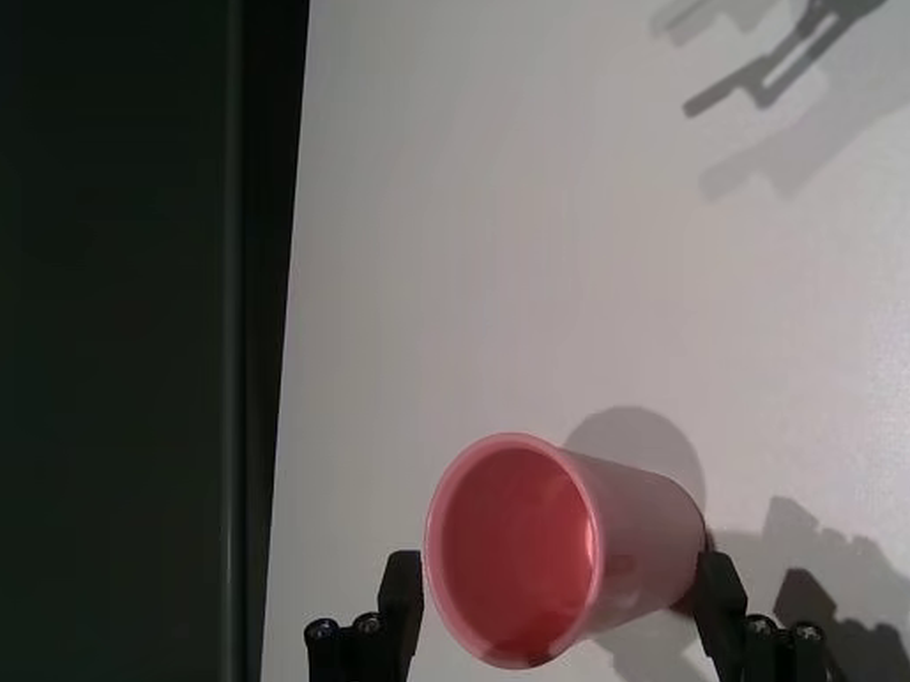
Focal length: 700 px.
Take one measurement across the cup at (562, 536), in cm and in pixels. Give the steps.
Physical size: about 5.9 cm
Edges: (523, 667), (588, 455)
Size in pixels = sqrt((588 - 523)^2 + (667 - 455)^2) = 222 px
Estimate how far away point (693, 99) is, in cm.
27.4
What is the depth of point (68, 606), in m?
0.702
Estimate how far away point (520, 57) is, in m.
0.345
